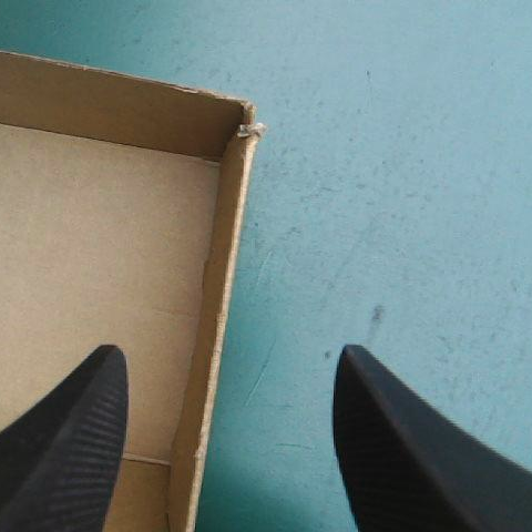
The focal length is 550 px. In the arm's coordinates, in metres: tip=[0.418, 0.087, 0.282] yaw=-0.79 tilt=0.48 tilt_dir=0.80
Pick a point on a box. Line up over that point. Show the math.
Box: pixel (57, 202)
Going straight down, the gripper lands at: (224, 335)
Offset right in the picture ≈ -0.099 m
Offset up in the picture ≈ 0.074 m
Picture right, in the arm's axes = (cos(yaw), sin(yaw)) = (cos(-0.79), sin(-0.79)) = (0.704, -0.710)
Picture up, in the arm's axes = (-sin(yaw), cos(yaw)) = (0.710, 0.704)
Move = offset right × picture right + offset up × picture up = -0.099 × (0.704, -0.710) + 0.074 × (0.710, 0.704) = (-0.017, 0.122) m
Target = tip + move = (0.418, 0.087) + (-0.017, 0.122) = (0.401, 0.209) m
Distance to move = √((-0.017)² + 0.122²) = 0.123 m
Lined up before the move (within 0.02 m)? 0.123 ≥ 0.02, so no
